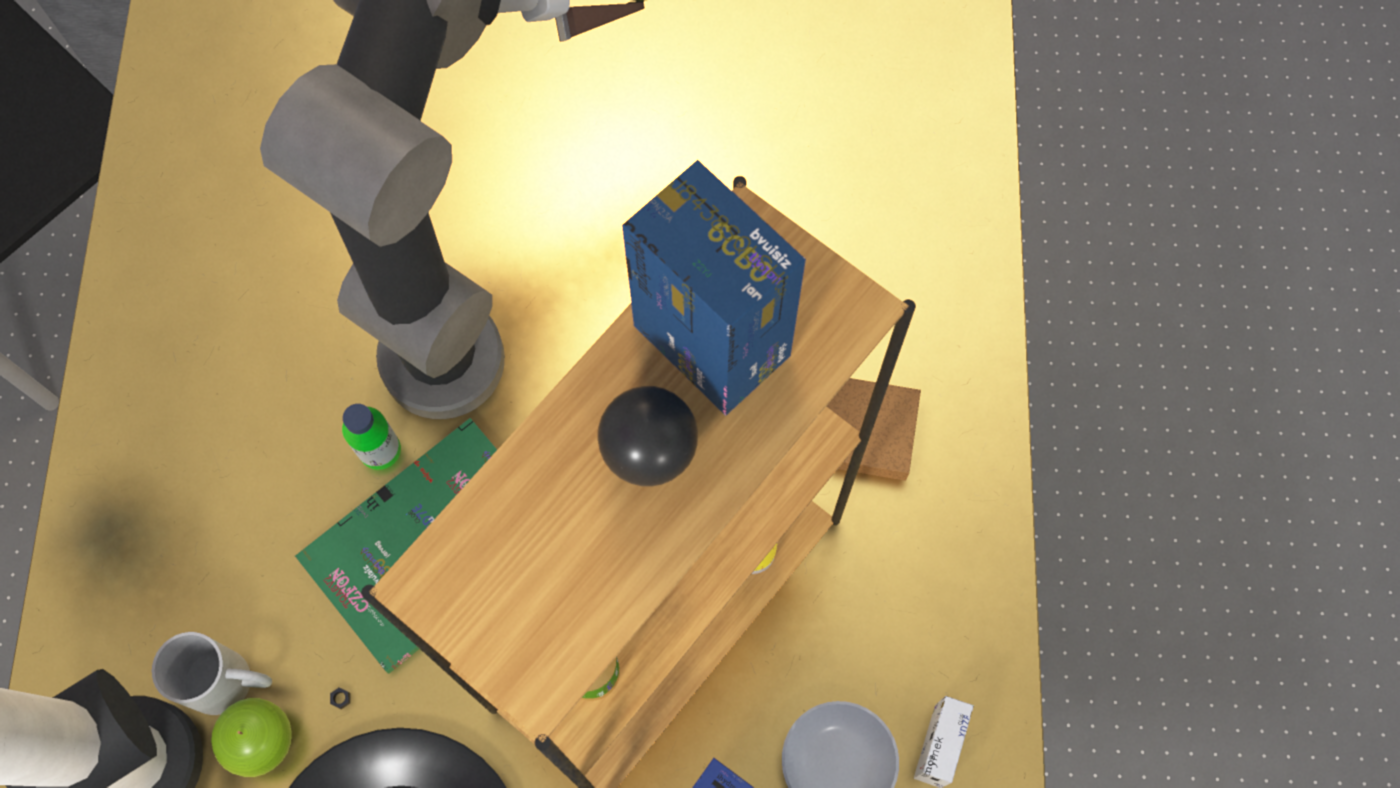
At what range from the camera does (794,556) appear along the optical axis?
1.630 m

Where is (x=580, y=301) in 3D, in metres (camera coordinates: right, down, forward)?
(-0.138, -0.107, 1.735)

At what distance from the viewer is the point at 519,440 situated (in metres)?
1.028

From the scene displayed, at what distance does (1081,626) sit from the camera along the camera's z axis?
8.122ft

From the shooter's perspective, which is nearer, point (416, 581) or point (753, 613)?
point (416, 581)

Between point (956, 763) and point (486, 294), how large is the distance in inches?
26.28

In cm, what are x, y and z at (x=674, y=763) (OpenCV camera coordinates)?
(-2.7, 38.5, 156.6)

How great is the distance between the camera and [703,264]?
888mm

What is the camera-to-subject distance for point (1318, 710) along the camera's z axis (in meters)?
2.431

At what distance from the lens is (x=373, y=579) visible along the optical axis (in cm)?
161.5

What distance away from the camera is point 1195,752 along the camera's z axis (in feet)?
7.906

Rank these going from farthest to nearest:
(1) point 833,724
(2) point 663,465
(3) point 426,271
(1) point 833,724 > (3) point 426,271 > (2) point 663,465

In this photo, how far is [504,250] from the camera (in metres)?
1.756

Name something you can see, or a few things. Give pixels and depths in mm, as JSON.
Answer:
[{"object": "box", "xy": [943, 742], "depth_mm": 1499}, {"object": "nut", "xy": [335, 694], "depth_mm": 1584}]

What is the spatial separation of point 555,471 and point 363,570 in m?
0.667

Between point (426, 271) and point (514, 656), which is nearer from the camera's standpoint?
point (514, 656)

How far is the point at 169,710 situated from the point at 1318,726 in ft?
5.862

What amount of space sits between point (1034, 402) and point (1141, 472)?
0.214m
